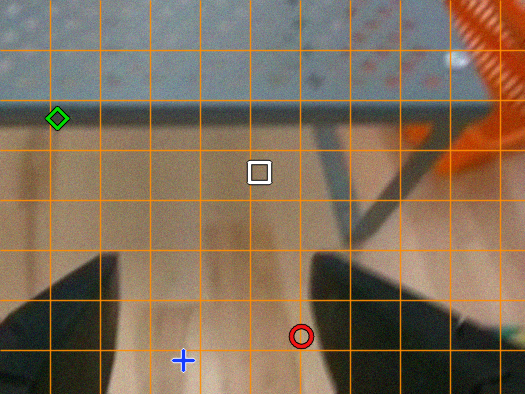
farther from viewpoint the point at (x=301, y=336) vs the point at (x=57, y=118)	point at (x=301, y=336)
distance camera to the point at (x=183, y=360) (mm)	280
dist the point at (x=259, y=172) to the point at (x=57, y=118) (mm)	183
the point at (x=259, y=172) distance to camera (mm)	350
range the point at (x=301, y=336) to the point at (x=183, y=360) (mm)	67
